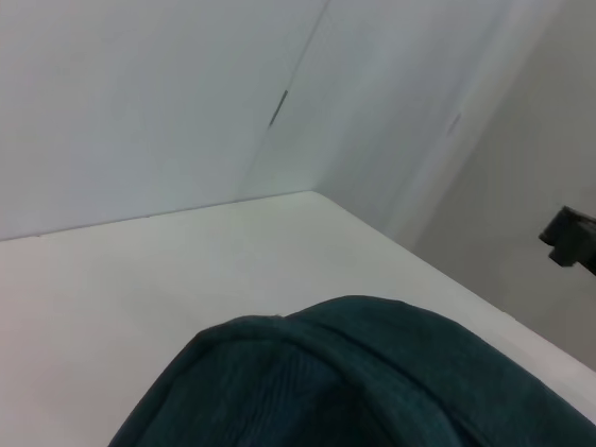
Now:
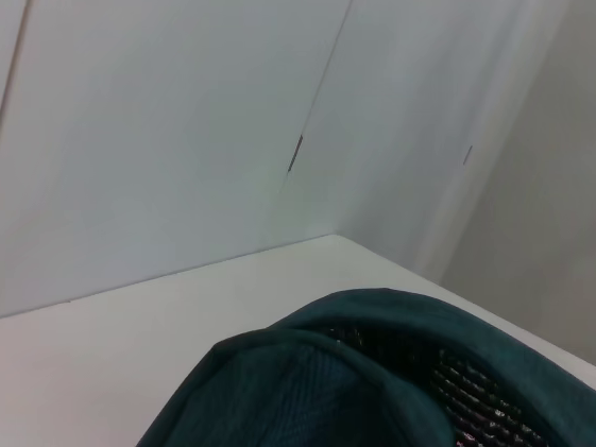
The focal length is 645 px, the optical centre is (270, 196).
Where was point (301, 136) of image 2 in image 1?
[285, 91]
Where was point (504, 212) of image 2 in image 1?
[482, 182]
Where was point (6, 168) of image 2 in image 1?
out of view
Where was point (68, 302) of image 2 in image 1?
[38, 235]
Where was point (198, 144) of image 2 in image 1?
[179, 92]
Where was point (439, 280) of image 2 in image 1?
[411, 242]
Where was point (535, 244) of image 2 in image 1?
[509, 216]
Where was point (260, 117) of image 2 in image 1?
[245, 69]
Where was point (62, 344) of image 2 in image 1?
[29, 276]
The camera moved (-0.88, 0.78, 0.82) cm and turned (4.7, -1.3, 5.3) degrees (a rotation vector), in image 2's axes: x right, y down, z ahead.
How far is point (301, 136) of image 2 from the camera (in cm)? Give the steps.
In image 1: (285, 91)
Lens distortion: small
Corrected for the turn = (285, 91) rotated by (-4.7, 1.3, -5.3) degrees = (292, 143)
Parallax in x = 292 - 301 = -9 px, too small to triangulate
Depth by eye ≈ 68.5 cm
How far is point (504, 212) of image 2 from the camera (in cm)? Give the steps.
In image 1: (482, 182)
Lens distortion: small
Corrected for the turn = (482, 182) rotated by (-4.7, 1.3, -5.3) degrees = (499, 215)
Parallax in x = 499 - 504 = -5 px, too small to triangulate
Depth by eye ≈ 162.6 cm
